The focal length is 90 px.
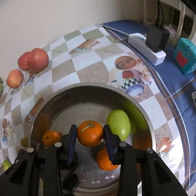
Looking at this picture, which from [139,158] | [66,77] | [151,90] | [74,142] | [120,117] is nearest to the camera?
[139,158]

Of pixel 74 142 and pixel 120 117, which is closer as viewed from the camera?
pixel 74 142

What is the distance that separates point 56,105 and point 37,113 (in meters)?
0.045

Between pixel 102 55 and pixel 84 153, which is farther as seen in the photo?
pixel 102 55

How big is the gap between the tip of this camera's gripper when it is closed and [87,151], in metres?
0.057

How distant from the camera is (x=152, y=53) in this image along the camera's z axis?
0.588 ft

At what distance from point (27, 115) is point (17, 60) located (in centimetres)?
31.7

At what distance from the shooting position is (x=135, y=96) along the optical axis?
0.563 feet

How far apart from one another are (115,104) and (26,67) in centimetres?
32.9

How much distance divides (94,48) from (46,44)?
0.237 metres

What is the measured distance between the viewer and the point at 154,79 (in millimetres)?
174

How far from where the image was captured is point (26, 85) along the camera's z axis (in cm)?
23.6

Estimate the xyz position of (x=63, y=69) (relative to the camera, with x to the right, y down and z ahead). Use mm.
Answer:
(-86, -74, 218)

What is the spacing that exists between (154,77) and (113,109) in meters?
0.119

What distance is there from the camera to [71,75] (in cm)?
20.4

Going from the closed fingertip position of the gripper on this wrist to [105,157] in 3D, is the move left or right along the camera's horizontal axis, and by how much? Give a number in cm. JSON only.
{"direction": "right", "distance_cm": 2.4}

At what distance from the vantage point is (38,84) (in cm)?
22.1

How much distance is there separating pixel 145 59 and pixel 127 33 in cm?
14.2

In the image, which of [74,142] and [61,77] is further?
[61,77]

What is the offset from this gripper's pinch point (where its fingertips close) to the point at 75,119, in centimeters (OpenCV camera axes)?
(-3.3, -0.2, 4.6)

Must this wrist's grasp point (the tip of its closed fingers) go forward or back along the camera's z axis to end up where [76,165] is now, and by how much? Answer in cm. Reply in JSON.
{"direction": "back", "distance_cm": 3.7}

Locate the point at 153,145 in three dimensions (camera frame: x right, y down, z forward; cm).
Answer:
(8.4, 6.8, 10.5)

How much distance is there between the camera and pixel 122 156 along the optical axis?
66 mm

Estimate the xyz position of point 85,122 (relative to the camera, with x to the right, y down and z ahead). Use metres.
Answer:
(-0.016, 0.031, 0.114)

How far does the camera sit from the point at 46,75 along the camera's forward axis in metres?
0.228

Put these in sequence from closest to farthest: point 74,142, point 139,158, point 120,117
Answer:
point 139,158 → point 74,142 → point 120,117

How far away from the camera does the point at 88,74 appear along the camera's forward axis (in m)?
0.199
